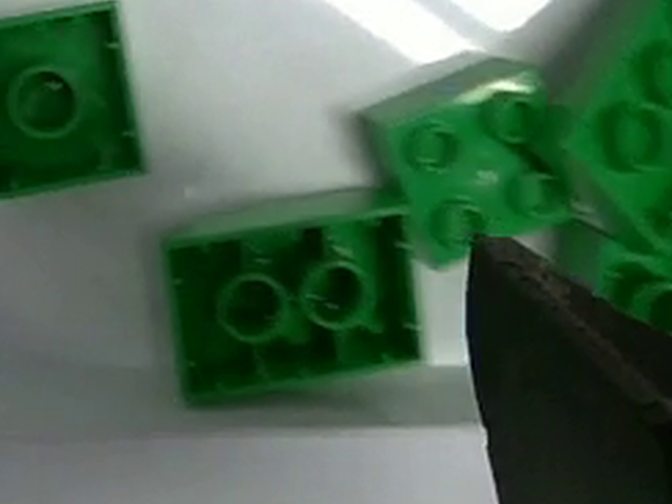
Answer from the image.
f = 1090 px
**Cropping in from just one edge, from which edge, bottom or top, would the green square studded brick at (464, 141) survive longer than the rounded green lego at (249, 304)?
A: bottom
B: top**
A

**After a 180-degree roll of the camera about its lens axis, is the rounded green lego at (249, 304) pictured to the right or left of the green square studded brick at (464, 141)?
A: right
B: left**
A

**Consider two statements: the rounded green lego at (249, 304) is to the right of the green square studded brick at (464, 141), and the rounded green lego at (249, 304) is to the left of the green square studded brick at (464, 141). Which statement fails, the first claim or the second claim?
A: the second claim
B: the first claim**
B

